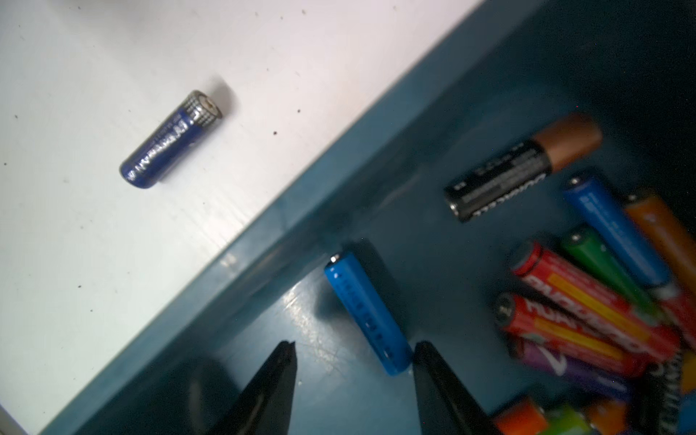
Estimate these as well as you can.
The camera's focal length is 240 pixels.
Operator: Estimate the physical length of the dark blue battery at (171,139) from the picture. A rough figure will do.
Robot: It's about 0.05 metres long.
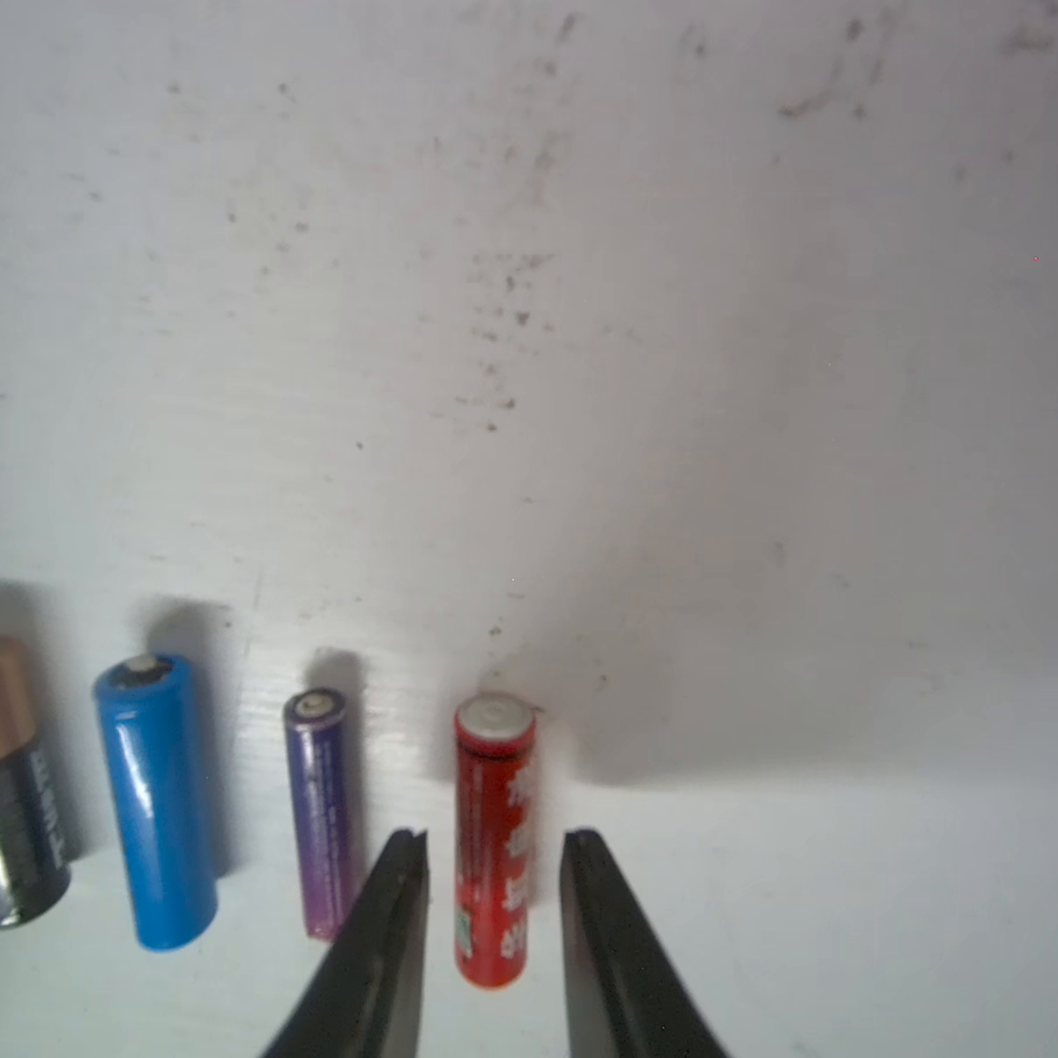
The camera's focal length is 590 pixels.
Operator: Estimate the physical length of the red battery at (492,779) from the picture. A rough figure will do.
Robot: It's about 0.05 metres long.
